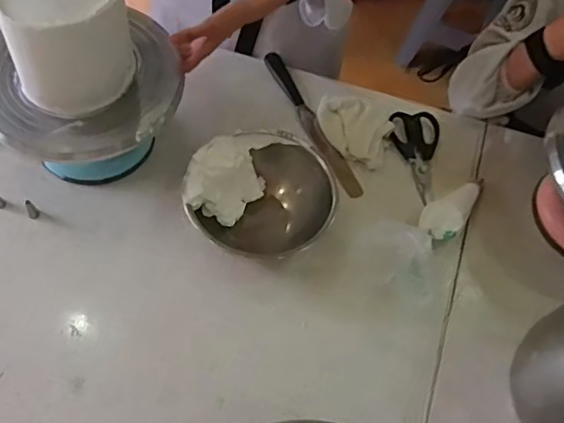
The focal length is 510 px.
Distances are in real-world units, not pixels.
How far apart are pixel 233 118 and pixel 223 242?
0.295 metres

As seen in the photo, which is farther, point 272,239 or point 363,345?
point 272,239

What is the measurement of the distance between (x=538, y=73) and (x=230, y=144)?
494mm

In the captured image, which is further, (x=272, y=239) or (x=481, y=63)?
(x=481, y=63)

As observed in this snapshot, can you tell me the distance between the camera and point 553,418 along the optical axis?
585mm

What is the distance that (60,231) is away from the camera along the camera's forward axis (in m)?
0.756

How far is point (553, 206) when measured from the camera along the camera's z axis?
2.816 ft

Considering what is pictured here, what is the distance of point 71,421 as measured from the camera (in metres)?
0.598

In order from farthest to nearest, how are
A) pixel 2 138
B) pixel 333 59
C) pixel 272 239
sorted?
pixel 333 59
pixel 272 239
pixel 2 138

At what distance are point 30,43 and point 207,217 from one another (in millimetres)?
318

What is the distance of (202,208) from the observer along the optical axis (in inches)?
29.63

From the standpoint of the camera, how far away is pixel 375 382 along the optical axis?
2.274 ft

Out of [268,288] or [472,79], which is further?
[472,79]

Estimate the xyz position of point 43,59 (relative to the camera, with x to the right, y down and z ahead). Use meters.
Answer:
(-0.290, -0.181, 0.620)

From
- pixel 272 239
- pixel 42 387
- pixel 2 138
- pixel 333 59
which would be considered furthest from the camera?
pixel 333 59

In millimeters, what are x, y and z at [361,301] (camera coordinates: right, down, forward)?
(109, 131, 742)

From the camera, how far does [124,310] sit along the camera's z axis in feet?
2.310

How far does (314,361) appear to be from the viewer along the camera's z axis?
69.9 centimetres

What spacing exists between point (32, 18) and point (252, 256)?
1.378 feet

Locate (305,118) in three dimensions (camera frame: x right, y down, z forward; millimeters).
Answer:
(35, -159, 982)

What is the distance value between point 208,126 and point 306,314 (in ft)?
1.467

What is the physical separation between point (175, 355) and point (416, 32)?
72.63 inches

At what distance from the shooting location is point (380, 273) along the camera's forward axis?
745 mm
